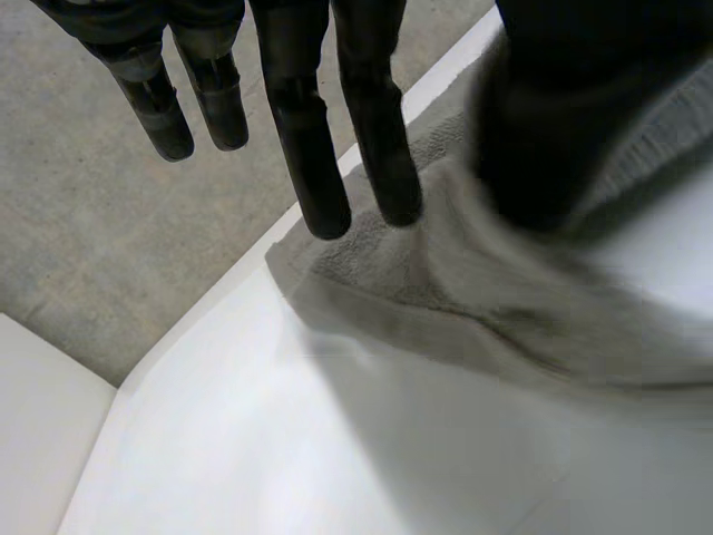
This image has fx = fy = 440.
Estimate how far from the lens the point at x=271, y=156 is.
23.3 inches
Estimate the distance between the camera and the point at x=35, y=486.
14.5 inches
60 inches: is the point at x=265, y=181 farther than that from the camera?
no
